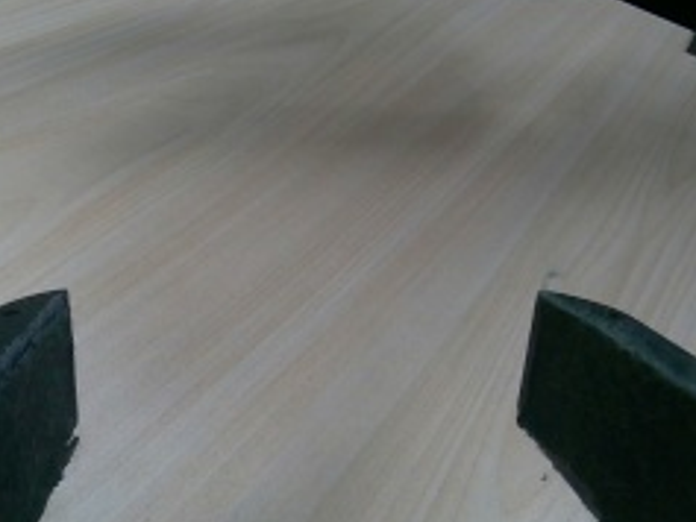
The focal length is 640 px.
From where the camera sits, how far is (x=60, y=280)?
181 mm

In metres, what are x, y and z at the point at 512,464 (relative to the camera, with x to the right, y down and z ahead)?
(0.045, 0.057, 0.185)

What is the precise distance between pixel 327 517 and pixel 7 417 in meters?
0.108

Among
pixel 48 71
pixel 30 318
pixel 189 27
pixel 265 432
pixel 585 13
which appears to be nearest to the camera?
pixel 30 318

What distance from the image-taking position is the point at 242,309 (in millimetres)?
195

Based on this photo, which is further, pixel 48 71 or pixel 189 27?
pixel 189 27

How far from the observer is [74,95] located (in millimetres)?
243

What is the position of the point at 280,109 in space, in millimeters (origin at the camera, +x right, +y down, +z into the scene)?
(-30, -64, 274)

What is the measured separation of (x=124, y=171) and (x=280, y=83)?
9.5 centimetres

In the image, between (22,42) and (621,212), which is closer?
(22,42)

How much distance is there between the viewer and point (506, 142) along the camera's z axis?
30.2 centimetres

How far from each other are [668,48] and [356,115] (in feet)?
0.790

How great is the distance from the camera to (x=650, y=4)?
0.493 meters

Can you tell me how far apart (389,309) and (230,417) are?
2.67 inches

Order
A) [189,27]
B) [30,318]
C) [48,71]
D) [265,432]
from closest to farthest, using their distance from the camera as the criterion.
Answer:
[30,318]
[265,432]
[48,71]
[189,27]

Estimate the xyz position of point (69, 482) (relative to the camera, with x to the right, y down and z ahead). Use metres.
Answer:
(-0.067, 0.053, 0.143)

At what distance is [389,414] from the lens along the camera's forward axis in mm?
184

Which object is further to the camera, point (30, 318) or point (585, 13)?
point (585, 13)

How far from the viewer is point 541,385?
3.80 inches

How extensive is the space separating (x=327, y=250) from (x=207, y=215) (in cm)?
4.3

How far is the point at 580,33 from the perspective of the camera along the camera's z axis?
0.408 m

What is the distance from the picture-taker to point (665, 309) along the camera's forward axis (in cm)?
25.1

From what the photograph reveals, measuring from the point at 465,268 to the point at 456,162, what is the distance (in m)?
0.062
